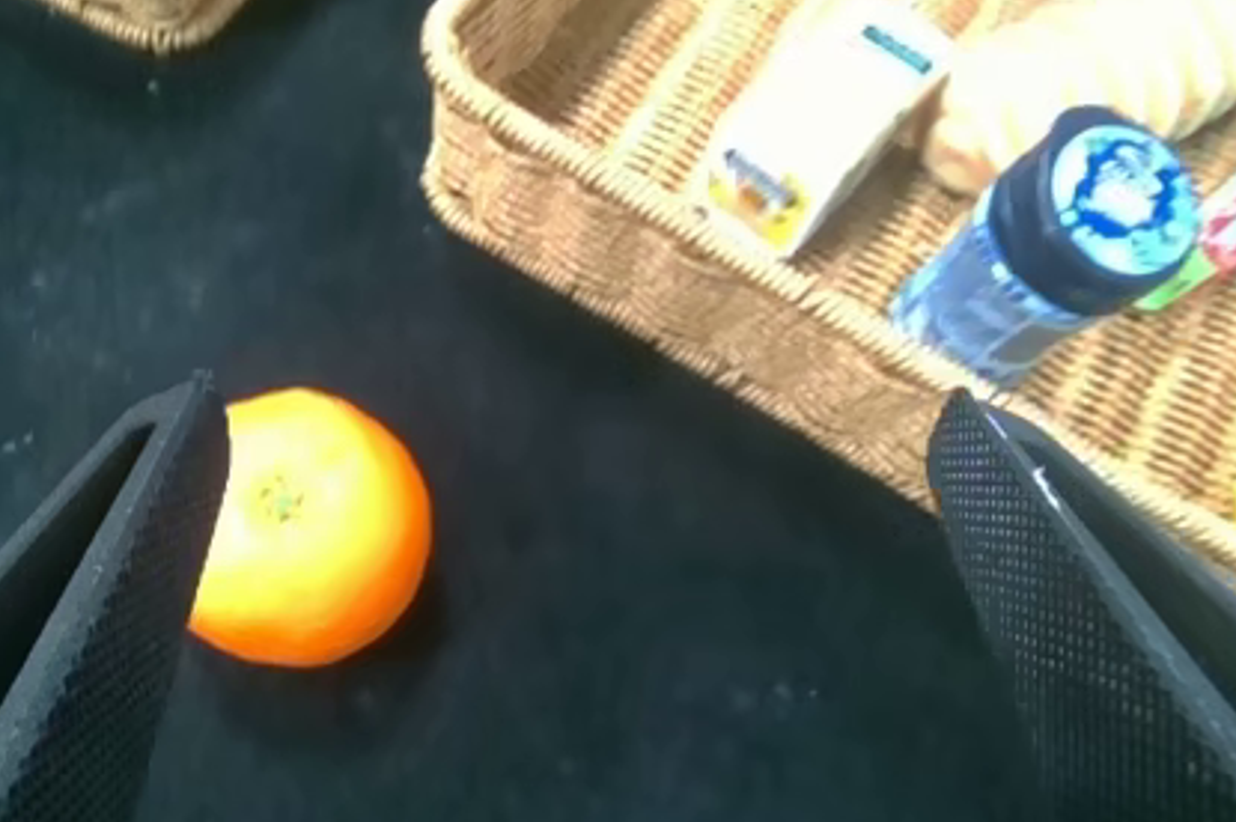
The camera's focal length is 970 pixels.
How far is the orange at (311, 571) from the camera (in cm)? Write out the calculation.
True span ≈ 7.0 cm
Edges: (294, 665), (343, 399)
Span in the image = √((343 - 294)² + (665 - 399)²) = 270 px
Distance = focal length · true span / span in the image = 970 · 7.0 / 270 = 25.1 cm
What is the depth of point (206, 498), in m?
0.12
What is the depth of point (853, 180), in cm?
31.4
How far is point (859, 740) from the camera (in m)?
0.28
